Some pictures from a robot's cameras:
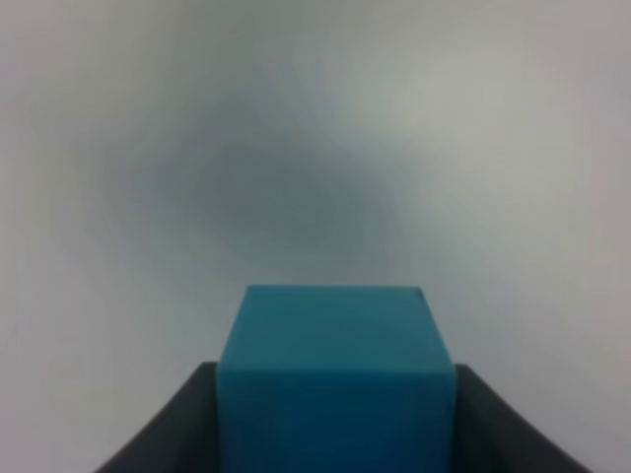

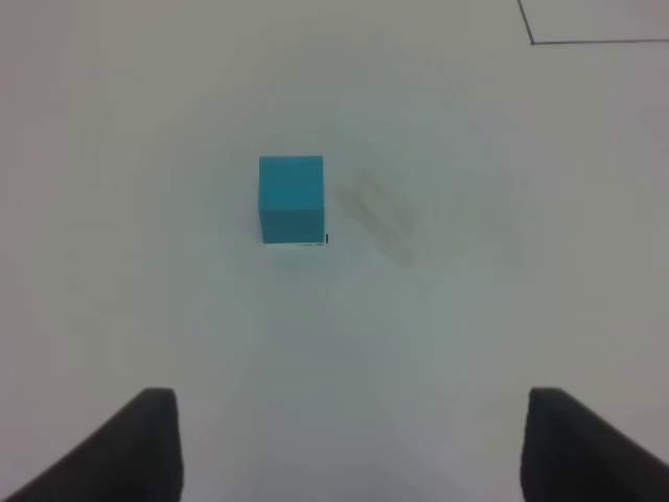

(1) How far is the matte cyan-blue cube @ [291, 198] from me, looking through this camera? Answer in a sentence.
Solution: The matte cyan-blue cube @ [291, 198] has a depth from the camera of 14.7 inches.
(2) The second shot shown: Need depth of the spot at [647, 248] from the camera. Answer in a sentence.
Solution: The photo places the spot at [647, 248] at a depth of 15.9 inches.
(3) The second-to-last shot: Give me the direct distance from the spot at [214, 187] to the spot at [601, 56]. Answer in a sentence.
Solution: The Euclidean distance from the spot at [214, 187] to the spot at [601, 56] measures 6.6 inches.
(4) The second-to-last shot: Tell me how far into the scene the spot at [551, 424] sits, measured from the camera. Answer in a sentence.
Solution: By my estimate, the spot at [551, 424] is 11.4 inches from the camera.
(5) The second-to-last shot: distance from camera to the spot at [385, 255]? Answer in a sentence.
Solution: The spot at [385, 255] appears at a camera distance of 10.7 inches.
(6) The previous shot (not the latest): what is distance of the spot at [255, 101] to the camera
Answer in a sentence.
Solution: The distance from the camera to the spot at [255, 101] is 10.0 inches.
